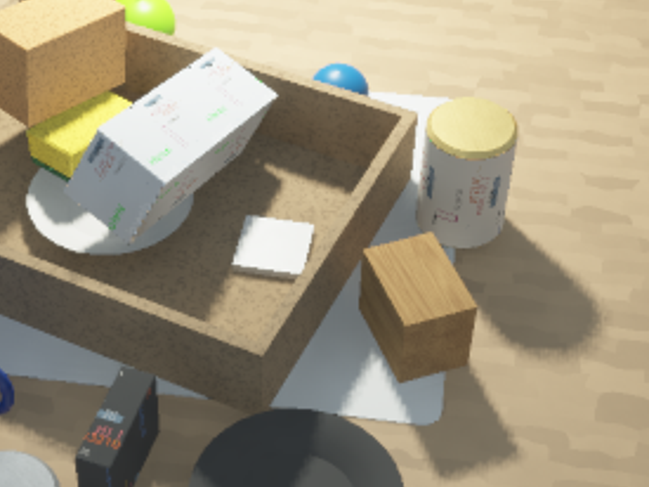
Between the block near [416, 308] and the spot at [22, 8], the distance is 0.44 metres.
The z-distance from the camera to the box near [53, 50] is 1.27 metres.
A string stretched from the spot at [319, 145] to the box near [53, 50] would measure 0.25 metres.
